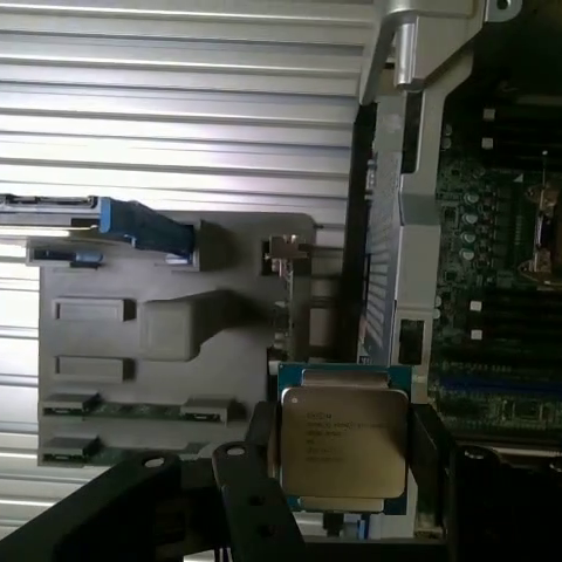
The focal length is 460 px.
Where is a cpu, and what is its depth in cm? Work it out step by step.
Location: (343, 450)
Edge pixels: (339, 511), (345, 364)
Apparent size = √((345 - 339)² + (511 - 364)²) = 147 px
Actual size ≈ 4.6 cm
Depth = focal length · actual size / apparent size = 460 · 4.6 / 147 = 14.4 cm
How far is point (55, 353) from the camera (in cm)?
36.5
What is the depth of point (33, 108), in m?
0.369
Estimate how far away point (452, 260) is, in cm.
34.4
